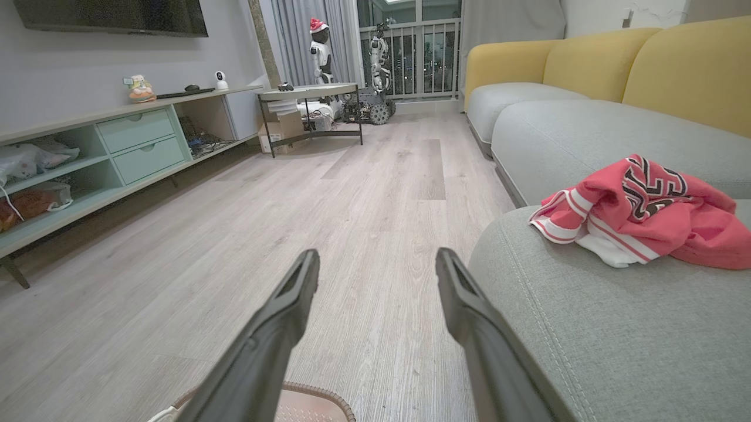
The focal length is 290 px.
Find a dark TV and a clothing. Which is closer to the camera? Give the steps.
Dark TV: at (121, 16), depth: about 164.5 cm
Clothing: at (640, 213), depth: about 30.5 cm
Comparison: 30.5 < 164.5
Answer: clothing
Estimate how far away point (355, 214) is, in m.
1.342
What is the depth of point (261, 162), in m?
2.302
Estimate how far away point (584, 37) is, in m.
1.916
